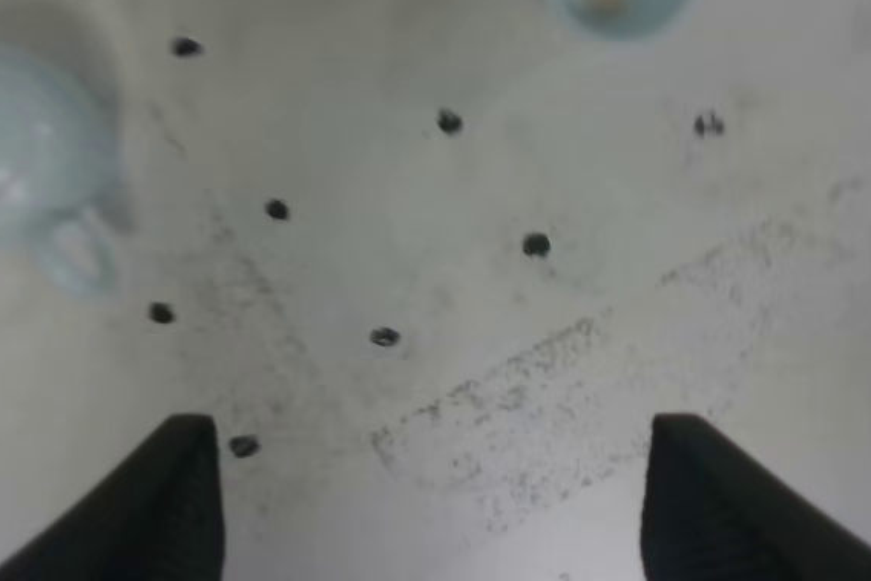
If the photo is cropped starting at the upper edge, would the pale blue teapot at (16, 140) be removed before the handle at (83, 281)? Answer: yes
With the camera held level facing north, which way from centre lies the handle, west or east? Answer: west
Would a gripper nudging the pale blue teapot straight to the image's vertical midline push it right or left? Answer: right
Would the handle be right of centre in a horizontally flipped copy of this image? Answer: yes
